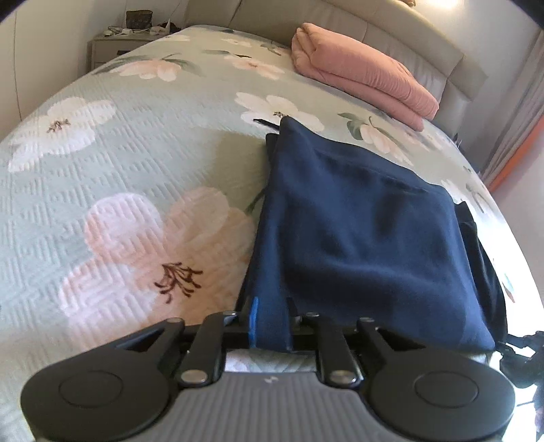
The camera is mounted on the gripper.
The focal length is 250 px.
Is point (121,183) nearer than 0.4 m to the camera or not?
yes
Estimate how far from the lens point (166,259) is.
0.203 m
Estimate the distance between the camera and point (84,89).
0.308 m
Depth estimate for point (449,78), please.
1.052 m
